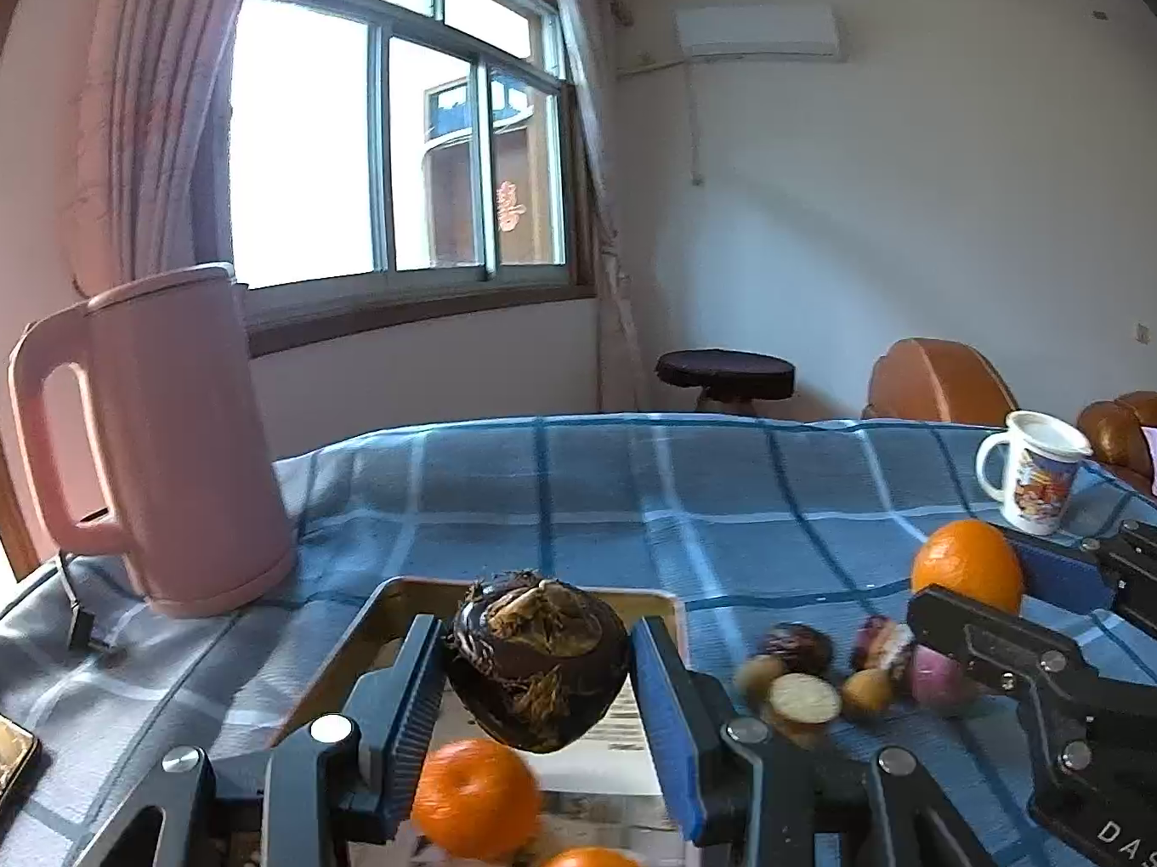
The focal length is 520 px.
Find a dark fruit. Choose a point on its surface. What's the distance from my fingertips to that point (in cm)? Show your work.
Where the fingertips would meet: pixel (532, 630), depth ≈ 13.1 cm
Dark fruit: pixel (540, 654), depth ≈ 10.6 cm
Ahead = object depth - fingertip depth = 10.6 - 13.1 = -2.5 cm
Right of the fingertips ≈ 0.2 cm
Down from the fingertips ≈ -0.1 cm
Straight-line distance = √(ahead² + right² + down²) = √((-2.5)² + 0.2² + (-0.1)²) = 2.5 cm
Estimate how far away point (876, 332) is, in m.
2.027
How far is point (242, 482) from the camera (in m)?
0.321
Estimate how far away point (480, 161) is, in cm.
163.8
